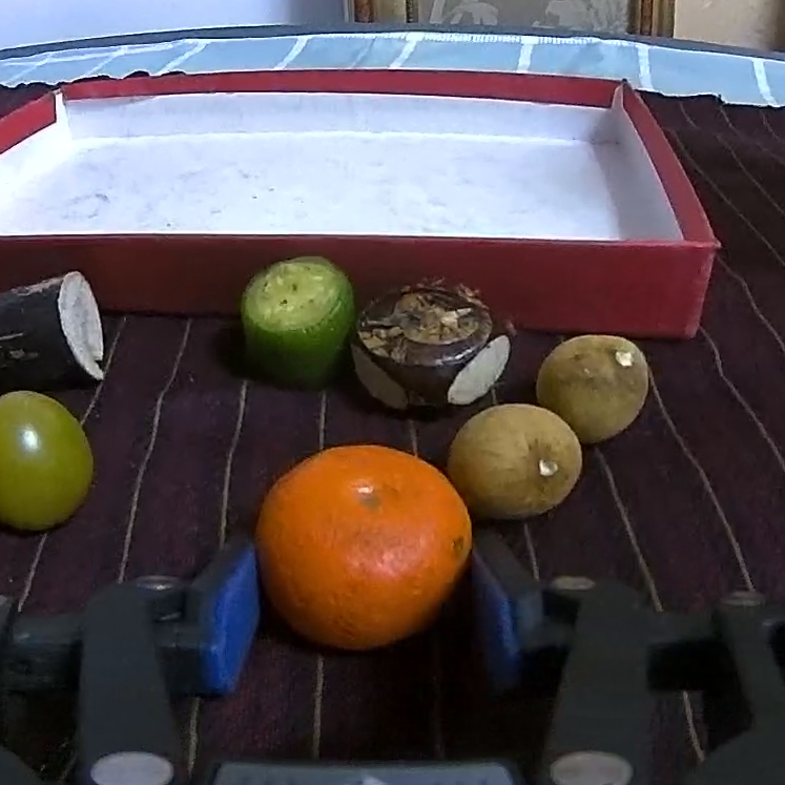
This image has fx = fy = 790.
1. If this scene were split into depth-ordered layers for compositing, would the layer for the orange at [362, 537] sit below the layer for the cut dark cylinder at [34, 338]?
no
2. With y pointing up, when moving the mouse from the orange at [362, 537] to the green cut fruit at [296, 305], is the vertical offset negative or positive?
positive
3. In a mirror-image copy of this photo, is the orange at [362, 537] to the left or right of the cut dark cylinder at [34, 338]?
left
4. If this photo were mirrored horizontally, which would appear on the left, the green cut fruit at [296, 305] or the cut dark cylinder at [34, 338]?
the green cut fruit
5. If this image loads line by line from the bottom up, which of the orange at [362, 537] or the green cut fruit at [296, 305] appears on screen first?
the orange
